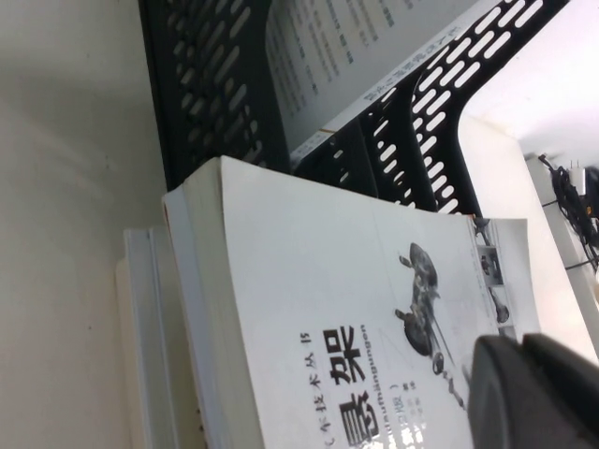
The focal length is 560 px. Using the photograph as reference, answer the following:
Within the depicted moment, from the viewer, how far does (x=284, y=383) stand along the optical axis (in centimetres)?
19.8

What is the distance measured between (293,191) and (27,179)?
0.509 ft

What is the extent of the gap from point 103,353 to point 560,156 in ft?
3.913

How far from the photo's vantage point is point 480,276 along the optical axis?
1.166 feet

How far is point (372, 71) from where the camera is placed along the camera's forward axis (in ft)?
0.946

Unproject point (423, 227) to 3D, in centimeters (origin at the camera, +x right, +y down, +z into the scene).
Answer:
(7.3, -0.3, 32.2)

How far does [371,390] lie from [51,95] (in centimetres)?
24.7

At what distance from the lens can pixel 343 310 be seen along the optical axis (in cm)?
23.8

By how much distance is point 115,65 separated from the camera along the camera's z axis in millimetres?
379

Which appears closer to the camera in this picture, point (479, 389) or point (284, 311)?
point (479, 389)

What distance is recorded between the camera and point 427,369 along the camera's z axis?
27.0cm

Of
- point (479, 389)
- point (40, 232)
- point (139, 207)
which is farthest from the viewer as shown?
point (139, 207)

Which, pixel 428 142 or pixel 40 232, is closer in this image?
pixel 40 232

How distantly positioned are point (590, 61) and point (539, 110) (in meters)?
0.150

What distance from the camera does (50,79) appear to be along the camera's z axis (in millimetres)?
336

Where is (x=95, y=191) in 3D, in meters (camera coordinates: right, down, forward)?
(-0.116, -0.024, 0.330)

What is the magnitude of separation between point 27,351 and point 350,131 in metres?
0.232

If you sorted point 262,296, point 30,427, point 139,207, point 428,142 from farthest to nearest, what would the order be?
point 428,142, point 139,207, point 30,427, point 262,296

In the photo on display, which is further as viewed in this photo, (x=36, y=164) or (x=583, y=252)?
(x=583, y=252)

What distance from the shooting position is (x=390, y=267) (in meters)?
0.280

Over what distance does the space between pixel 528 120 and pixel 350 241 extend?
3.046ft

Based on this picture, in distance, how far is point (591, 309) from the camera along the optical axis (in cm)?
110.9

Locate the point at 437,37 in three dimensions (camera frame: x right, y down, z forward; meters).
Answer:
(0.064, -0.089, 0.259)
